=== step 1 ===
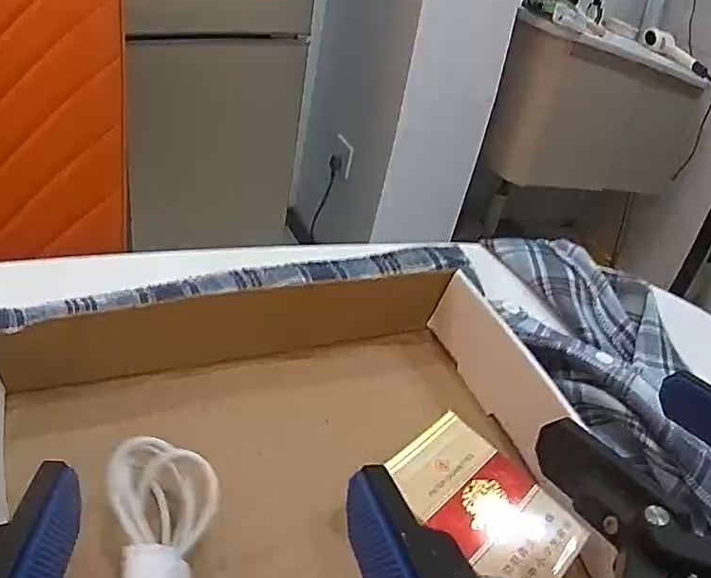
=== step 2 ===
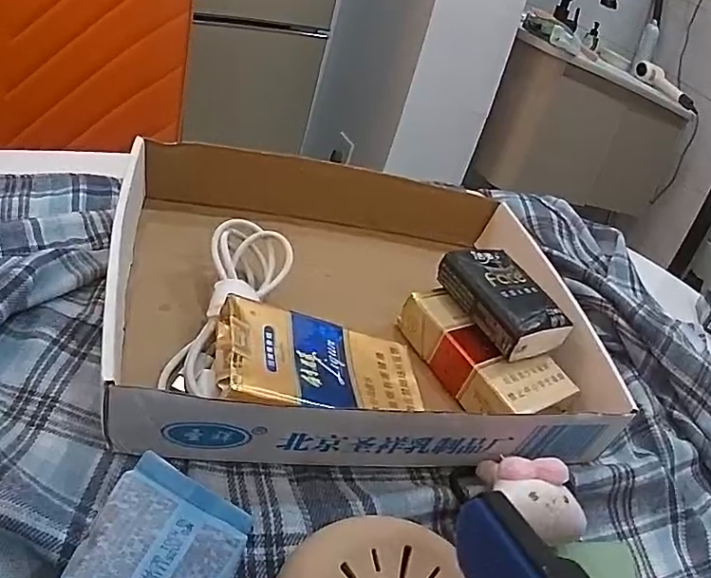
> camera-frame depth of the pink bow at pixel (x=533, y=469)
213 millimetres
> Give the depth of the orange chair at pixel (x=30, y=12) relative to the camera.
463 millimetres
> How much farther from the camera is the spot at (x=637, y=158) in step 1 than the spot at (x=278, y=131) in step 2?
435 millimetres
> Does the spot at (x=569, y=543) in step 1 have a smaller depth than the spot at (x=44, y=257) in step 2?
Yep
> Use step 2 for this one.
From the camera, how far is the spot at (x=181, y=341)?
249 millimetres
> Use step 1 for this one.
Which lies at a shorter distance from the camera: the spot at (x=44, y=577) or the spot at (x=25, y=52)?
The spot at (x=44, y=577)
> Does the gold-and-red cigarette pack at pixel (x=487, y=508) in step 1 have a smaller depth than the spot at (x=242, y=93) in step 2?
Yep
